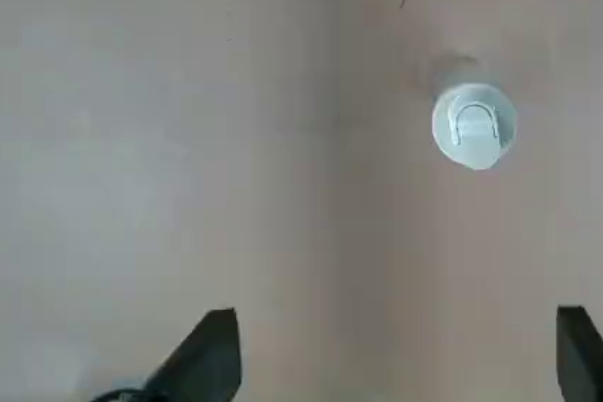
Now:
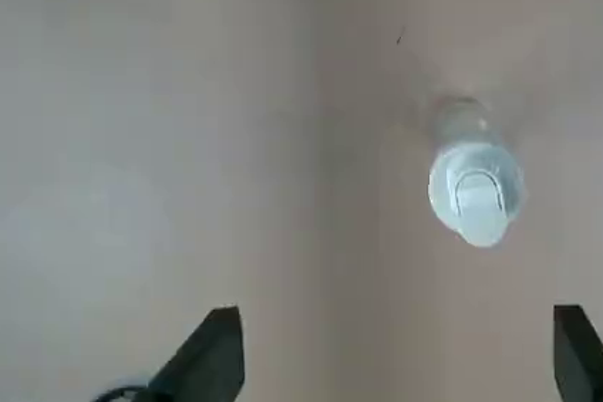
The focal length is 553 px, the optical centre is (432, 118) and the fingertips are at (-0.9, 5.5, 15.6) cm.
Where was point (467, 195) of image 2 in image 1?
[466, 125]
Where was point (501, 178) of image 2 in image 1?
[496, 113]
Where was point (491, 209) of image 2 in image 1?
[487, 138]
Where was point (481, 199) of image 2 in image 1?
[478, 130]
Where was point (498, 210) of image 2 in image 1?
[493, 140]
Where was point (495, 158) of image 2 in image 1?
[492, 96]
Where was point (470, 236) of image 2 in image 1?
[468, 162]
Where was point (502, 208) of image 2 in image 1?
[497, 138]
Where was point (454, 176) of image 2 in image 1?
[455, 109]
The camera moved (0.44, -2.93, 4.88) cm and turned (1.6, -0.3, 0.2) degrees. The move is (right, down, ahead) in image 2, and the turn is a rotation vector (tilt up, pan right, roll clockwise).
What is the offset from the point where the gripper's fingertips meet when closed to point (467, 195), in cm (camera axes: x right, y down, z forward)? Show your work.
Same point in image 1: (466, 125)
Lens distortion: small
Without the rotation = (466, 125) rotated by (-1.6, 0.3, -0.2) degrees = (469, 140)
Shift in y = 140 - 195 = -55 px
Pixels from centre = 140 - 118 = 22 px
Depth = (focal length * move down - pixels from centre * move ahead) / shift = (553 * (-2.93) - 22 * 4.88) / (-55) = (-1620.29 - 107.36) / (-55) = -1727.65 / (-55) = 31.4 cm
Right of the camera = (x - centre x) * depth / focal length = (467 - 432) * 31.4 / 553 = 2.0 cm
Down from the camera = (y - centre y) * depth / focal length = (195 - 118) * 31.4 / 553 = 4.4 cm
Offset = (right, down, depth) - fingertips = (2.0, 4.4, 31.4) - (-0.9, 5.5, 15.6) = (2.9, -1.1, 15.8) cm
Between the fingers? no
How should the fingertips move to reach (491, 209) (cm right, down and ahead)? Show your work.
Same point in image 1: (487, 138)
Lens distortion: small
Without the rotation = (487, 138) rotated by (-1.6, 0.3, -0.2) degrees = (490, 153)
Shift in y = 153 - 209 = -56 px
Pixels from centre = 153 - 118 = 35 px
Depth = (focal length * move down - pixels from centre * move ahead) / shift = (553 * (-2.93) - 35 * 4.88) / (-56) = (-1620.29 - 170.8) / (-56) = -1791.09 / (-56) = 32.0 cm
Right of the camera = (x - centre x) * depth / focal length = (491 - 432) * 32.0 / 553 = 3.4 cm
Down from the camera = (y - centre y) * depth / focal length = (209 - 118) * 32.0 / 553 = 5.3 cm
Offset = (right, down, depth) - fingertips = (3.4, 5.3, 32.0) - (-0.9, 5.5, 15.6) = (4.3, -0.2, 16.4) cm
Between the fingers? no
